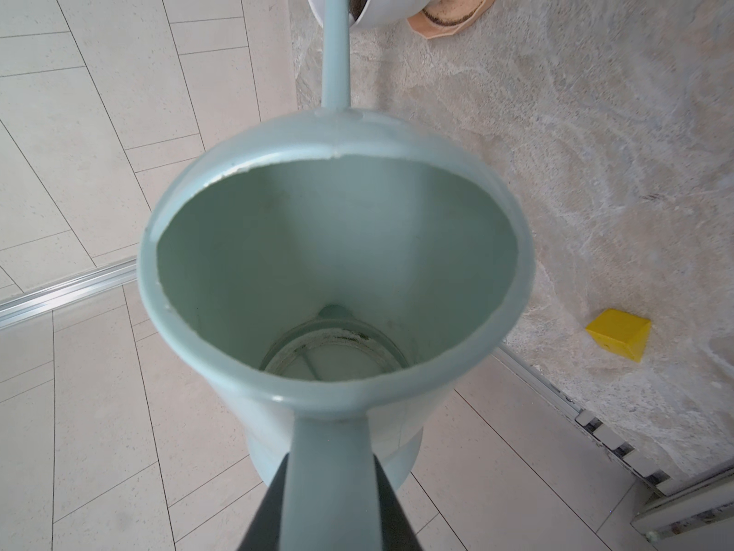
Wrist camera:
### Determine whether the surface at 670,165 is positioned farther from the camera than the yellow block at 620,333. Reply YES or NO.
NO.

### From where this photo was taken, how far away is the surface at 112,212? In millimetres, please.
The depth is 503 millimetres.

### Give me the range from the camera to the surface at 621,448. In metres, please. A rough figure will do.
Around 0.36 metres.

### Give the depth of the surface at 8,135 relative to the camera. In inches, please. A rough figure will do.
I'd estimate 15 inches.

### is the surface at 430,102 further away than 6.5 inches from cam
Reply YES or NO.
YES.

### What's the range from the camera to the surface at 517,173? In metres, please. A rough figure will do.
0.32 metres.

